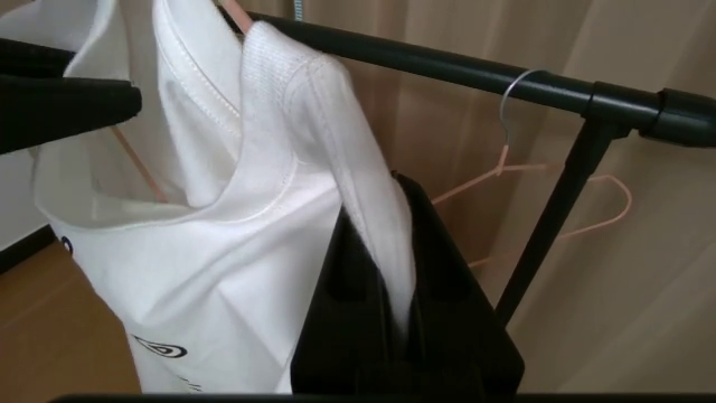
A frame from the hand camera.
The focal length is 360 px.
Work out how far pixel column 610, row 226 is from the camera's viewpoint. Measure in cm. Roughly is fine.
Approximately 53 cm.
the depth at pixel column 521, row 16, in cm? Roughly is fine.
Looks like 42 cm.
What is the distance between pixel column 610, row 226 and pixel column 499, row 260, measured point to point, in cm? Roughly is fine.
About 19 cm.
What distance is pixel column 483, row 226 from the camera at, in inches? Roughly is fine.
Its depth is about 25 in.
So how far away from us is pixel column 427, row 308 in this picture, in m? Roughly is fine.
It's about 0.08 m away.
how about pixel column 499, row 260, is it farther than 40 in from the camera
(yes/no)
No.
